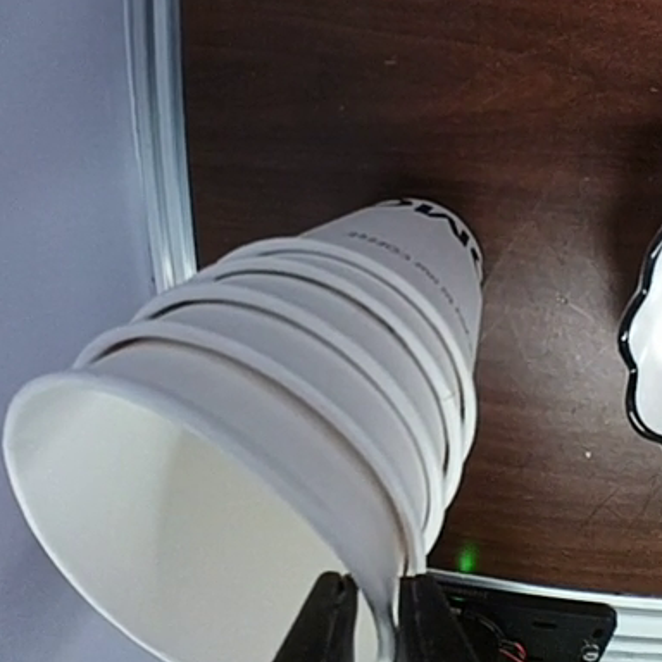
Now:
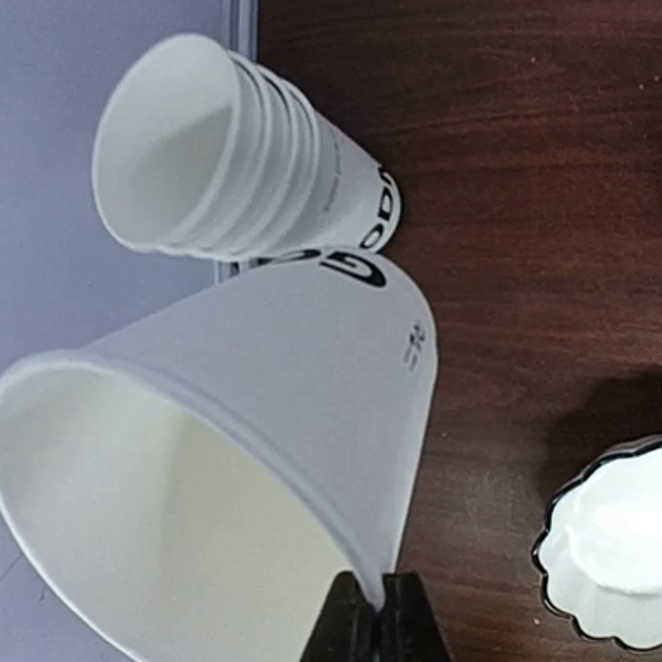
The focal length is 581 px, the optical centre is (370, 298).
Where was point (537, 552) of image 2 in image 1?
[625, 338]
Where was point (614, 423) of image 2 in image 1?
out of view
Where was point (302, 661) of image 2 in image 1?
on the gripper
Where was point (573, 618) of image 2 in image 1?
out of view
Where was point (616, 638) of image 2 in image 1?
out of view
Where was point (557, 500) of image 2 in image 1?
out of view
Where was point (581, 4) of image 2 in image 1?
out of view
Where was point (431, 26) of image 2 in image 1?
out of view
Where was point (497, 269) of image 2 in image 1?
out of view
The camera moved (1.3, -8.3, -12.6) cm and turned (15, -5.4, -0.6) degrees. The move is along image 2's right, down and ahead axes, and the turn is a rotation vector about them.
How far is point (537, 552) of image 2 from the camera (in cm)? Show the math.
Same point in image 1: (625, 338)
Lens distortion: too large to triangulate
Depth by eye ~ 29.7 cm
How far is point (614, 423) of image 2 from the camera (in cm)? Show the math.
Same point in image 1: out of view, so can't triangulate
Depth by eye ~ 31.6 cm
